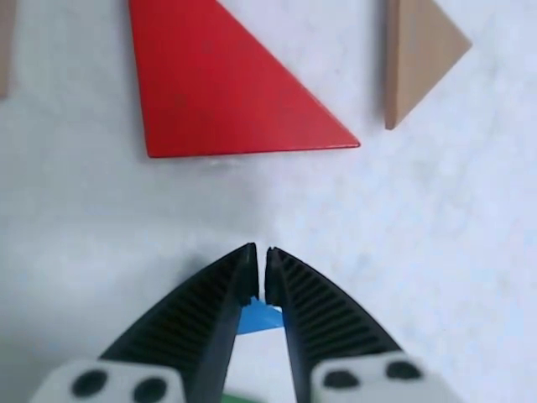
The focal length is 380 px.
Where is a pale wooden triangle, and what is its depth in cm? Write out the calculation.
Position in the image: (419, 58)
Endpoints: (385, 64), (453, 66)
Size in pixels = √((453 − 385)² + (66 − 64)²) = 68 px
Real size ≈ 2.0 cm
Depth = focal length × real size / size in pixels = 380 × 2.0 / 68 = 11.2 cm
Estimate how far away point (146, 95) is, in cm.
11.1
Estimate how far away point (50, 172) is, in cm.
12.4
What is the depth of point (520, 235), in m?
0.14
